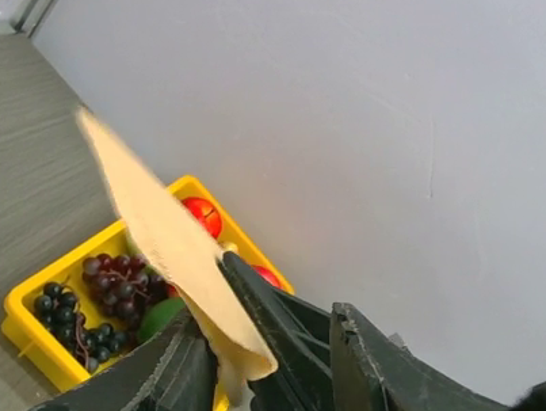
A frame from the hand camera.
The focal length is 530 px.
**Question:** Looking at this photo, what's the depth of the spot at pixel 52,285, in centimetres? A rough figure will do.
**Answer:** Approx. 54 cm

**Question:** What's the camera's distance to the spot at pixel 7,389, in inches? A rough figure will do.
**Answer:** Approx. 20 in

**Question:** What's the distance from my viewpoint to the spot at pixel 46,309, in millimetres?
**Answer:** Approx. 522 mm

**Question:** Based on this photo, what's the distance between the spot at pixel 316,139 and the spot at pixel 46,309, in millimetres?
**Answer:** Approx. 428 mm

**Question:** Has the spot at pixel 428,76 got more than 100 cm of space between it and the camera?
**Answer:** No

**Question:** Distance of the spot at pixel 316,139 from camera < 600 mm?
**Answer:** No

